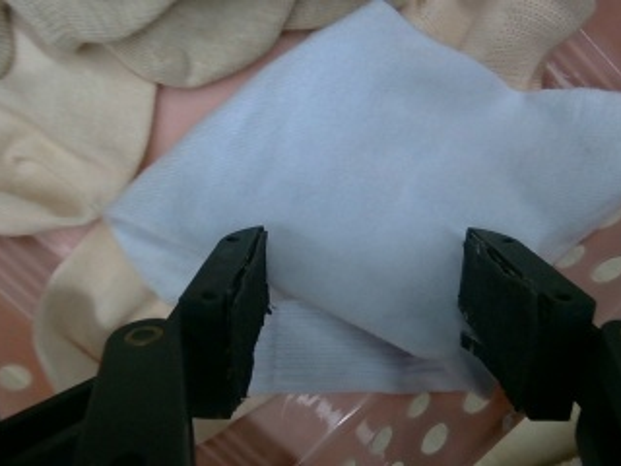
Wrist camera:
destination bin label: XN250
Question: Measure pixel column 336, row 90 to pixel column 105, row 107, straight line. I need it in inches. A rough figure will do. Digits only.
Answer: 3

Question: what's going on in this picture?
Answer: a black two-jaw gripper is over a pale bluish-white piece of fabric that looks like a sock, with cream and beige socks around it on a pink surface with light dots.

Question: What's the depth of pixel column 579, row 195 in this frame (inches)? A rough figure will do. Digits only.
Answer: 4

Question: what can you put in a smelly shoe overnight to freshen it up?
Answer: baking soda

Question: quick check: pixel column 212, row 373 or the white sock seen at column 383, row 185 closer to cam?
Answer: pixel column 212, row 373

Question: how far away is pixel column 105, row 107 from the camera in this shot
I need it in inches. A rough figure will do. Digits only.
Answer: 5

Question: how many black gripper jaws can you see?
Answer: two jaws

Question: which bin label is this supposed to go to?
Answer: it should go to the bin labelled XN250.

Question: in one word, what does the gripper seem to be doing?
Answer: grasping

